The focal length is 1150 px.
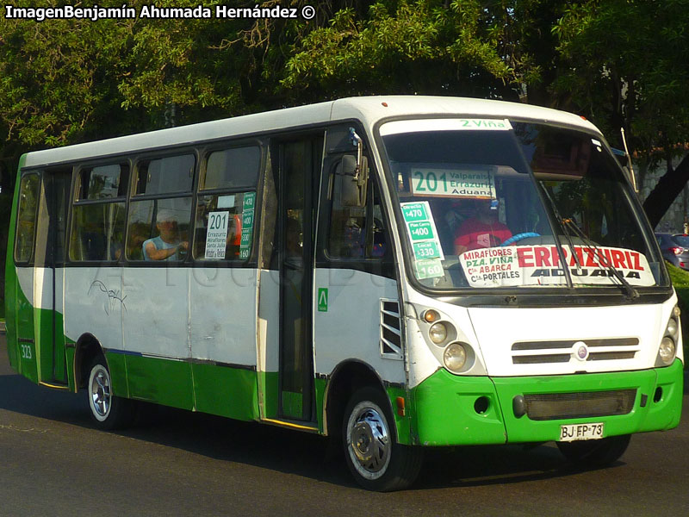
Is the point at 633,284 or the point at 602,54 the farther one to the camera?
the point at 602,54

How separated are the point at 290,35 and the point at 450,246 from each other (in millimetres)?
11124

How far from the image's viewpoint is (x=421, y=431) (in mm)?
7047

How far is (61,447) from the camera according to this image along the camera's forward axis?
32.2ft

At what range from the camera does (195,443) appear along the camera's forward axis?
33.5ft

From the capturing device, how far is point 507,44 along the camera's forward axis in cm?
1572

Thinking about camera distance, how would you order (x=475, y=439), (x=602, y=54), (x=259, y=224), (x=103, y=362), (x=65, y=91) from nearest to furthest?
(x=475, y=439) < (x=259, y=224) < (x=103, y=362) < (x=602, y=54) < (x=65, y=91)

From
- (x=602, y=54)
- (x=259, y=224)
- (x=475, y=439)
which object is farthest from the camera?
(x=602, y=54)

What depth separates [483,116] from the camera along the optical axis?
793cm

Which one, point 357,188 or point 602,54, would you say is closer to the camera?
point 357,188

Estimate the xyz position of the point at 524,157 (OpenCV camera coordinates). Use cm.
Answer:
(123, -69, 783)

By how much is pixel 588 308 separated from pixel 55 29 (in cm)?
1868

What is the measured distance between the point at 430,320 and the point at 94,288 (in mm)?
5116

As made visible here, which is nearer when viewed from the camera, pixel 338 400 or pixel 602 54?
pixel 338 400

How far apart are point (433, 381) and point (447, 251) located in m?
0.85

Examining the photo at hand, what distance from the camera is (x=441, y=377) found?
277 inches

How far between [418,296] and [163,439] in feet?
14.0

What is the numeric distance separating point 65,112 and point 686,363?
1454cm

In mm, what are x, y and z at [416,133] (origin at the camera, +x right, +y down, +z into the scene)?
(485, -839, 7719)

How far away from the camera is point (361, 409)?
25.2 ft

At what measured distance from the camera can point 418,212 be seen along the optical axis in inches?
292

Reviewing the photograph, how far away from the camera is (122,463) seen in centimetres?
905

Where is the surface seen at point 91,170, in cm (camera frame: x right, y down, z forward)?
(-256, -89, 1160)
